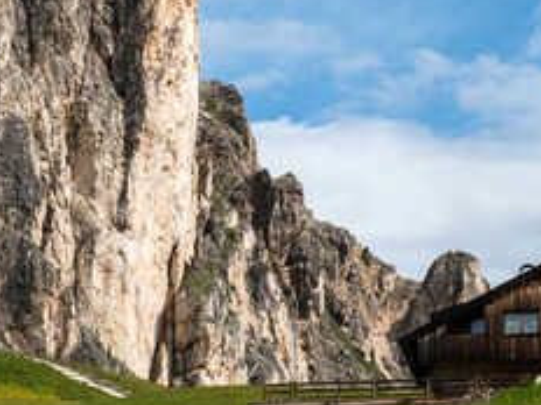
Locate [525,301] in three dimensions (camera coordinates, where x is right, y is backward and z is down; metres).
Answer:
(11.67, -71.44, 4.53)

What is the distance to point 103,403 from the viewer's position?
75850 millimetres

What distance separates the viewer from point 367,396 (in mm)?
58987

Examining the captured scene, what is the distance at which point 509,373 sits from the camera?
71.4 meters

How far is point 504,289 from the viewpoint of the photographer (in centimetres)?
7120

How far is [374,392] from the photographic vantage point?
58.2 m

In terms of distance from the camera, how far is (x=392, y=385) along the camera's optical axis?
206 feet

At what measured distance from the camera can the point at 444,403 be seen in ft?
150

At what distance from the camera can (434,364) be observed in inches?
2865

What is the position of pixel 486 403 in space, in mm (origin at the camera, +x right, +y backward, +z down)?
(6204, -44997, 5805)

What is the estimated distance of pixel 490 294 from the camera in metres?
70.9

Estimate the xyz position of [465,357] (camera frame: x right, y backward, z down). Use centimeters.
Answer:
(890, -7158, 709)
